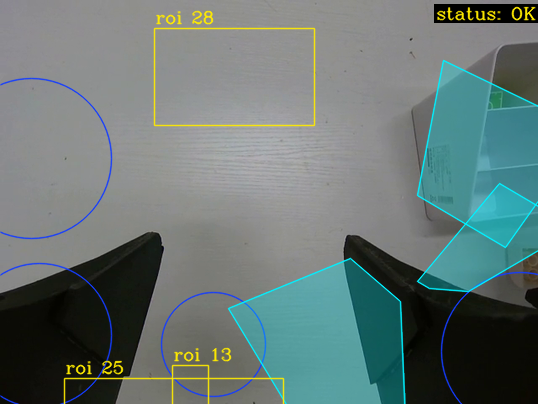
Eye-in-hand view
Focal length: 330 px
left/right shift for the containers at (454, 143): right: 19.3 cm
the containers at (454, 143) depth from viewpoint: 32.2 cm
